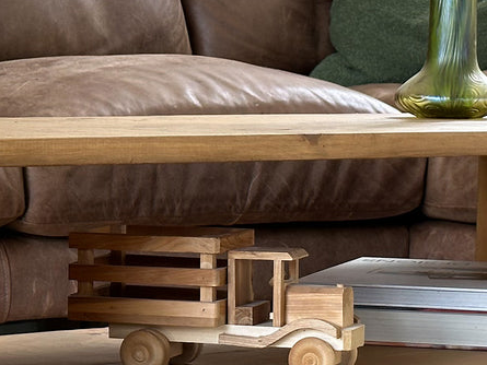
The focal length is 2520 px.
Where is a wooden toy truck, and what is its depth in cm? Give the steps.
Position in the image: (209, 301)
Edges: (70, 272), (363, 331)
Size in the image = √((363 − 70)² + (331 − 272)²) = 299 px
Actual size ≈ 32.9 cm
Depth = focal length × actual size / size in the image = 2520 × 32.9 / 299 = 277.3 cm
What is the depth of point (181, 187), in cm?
361.1
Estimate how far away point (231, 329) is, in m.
2.77
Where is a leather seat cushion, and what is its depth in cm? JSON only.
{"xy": [185, 181], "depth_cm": 361.3}
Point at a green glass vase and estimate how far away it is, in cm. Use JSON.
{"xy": [452, 23], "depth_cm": 307.3}
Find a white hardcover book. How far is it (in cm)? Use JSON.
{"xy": [450, 284], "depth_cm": 299.7}
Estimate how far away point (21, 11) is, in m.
4.10
